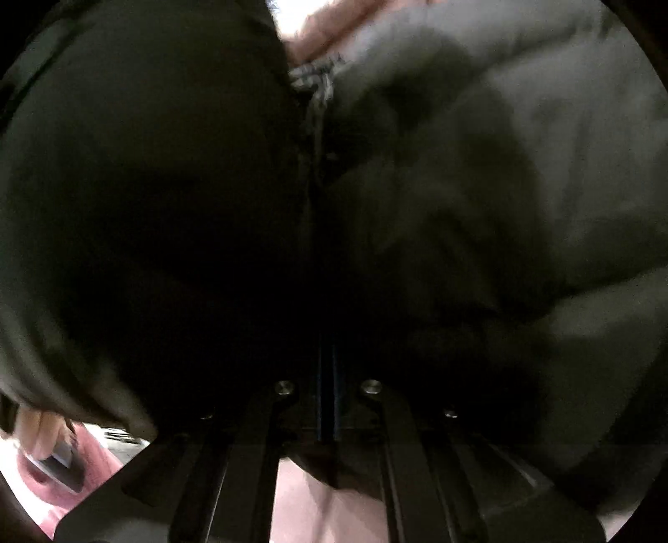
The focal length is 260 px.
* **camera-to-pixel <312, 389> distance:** 9.3 cm.
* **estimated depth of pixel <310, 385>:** 9.4 cm.
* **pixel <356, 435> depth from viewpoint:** 7.5 cm.
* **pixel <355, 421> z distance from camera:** 7.8 cm.
